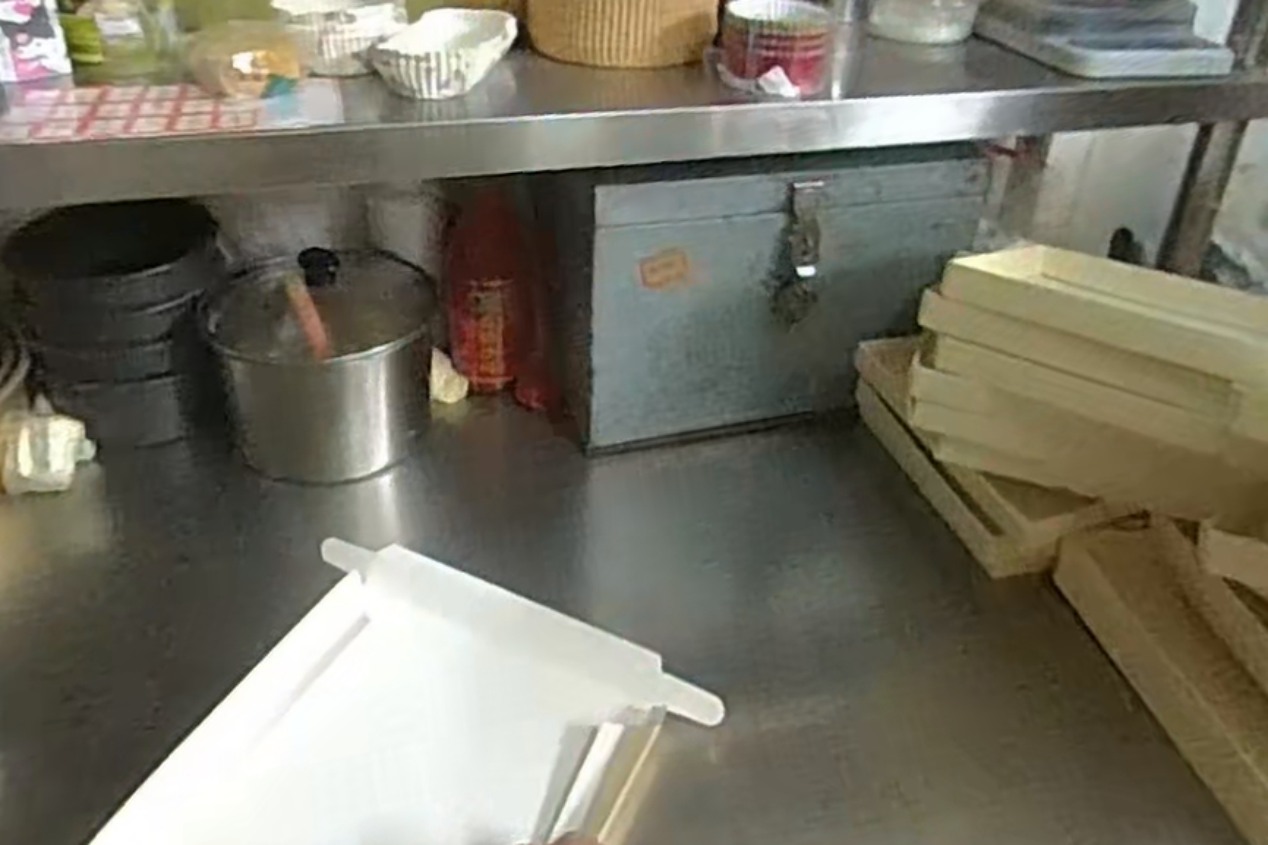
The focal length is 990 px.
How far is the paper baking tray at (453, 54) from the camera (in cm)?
71.5
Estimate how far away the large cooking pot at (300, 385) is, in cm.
86.4
